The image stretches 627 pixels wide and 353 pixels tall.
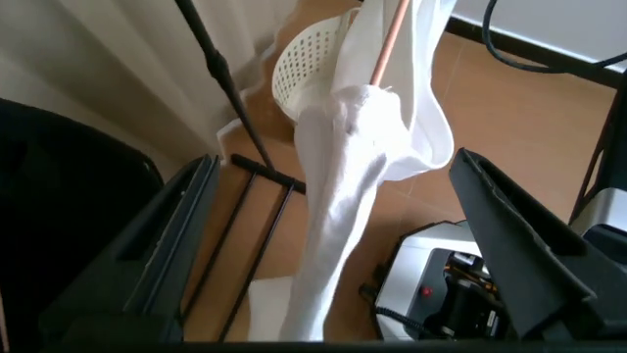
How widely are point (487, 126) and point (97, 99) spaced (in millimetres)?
1328

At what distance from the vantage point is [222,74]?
0.543 meters

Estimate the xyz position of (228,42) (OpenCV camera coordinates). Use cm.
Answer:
(-25.0, -41.1, 97.3)

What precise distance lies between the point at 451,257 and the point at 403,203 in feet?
0.963

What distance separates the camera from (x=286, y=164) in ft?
4.237

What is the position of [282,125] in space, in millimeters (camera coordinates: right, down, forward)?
(-116, -216, 1340)

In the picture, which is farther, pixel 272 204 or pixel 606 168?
pixel 272 204

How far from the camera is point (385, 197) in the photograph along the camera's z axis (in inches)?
49.85

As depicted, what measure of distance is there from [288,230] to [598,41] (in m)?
1.358

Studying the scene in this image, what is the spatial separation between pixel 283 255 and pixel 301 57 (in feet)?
2.481

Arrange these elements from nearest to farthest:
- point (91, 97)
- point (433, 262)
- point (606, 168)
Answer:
point (606, 168) → point (91, 97) → point (433, 262)

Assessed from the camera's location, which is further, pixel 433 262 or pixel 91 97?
pixel 433 262

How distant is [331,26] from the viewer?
113.1 cm

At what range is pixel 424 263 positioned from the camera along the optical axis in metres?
0.979

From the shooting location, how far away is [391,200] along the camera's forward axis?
1.262 meters

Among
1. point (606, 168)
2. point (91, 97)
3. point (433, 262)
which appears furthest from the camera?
point (433, 262)

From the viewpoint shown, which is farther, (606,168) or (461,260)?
(461,260)

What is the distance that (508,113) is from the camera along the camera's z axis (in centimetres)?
129.0

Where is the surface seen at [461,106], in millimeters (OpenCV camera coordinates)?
(636, -291, 1316)

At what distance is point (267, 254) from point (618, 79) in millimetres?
1541

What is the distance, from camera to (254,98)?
4.529ft

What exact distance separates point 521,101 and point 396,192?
2.139ft

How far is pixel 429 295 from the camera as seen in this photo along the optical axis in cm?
100.2
